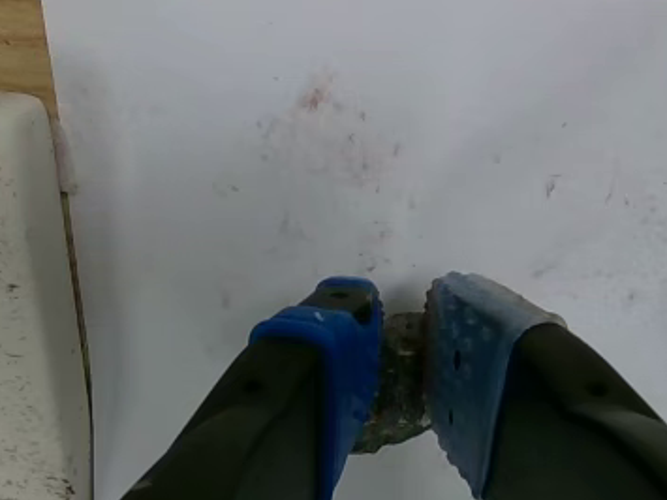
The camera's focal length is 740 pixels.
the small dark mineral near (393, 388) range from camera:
15 centimeters.
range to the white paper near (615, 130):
12 centimeters.
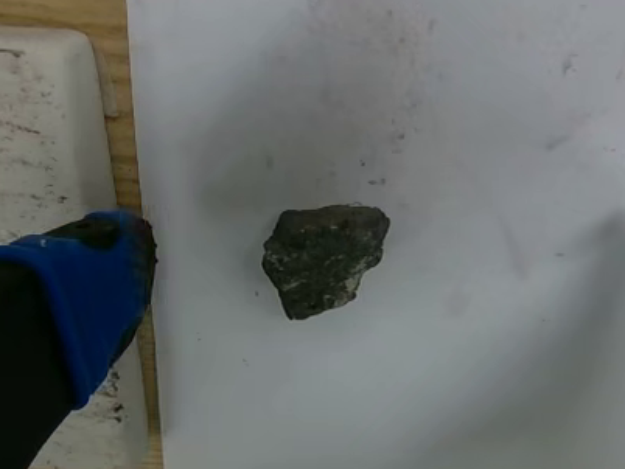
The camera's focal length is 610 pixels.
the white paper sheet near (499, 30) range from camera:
11 centimeters.
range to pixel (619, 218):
12 centimeters.
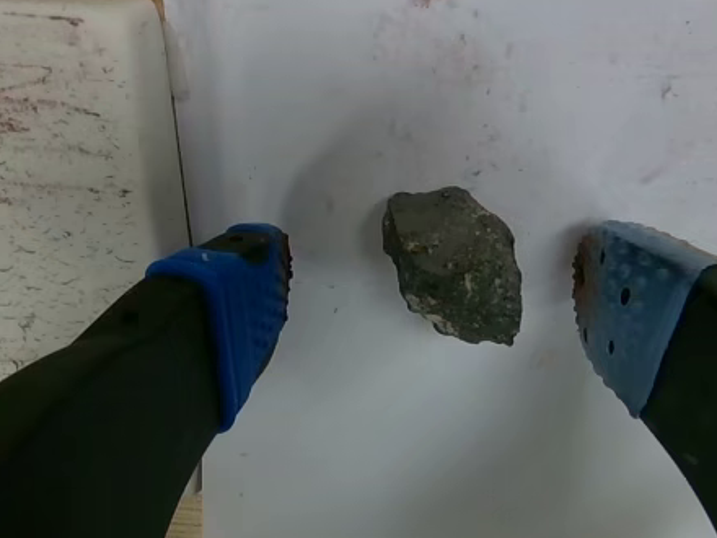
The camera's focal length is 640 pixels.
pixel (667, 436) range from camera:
10 centimeters.
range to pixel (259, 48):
10 centimeters.
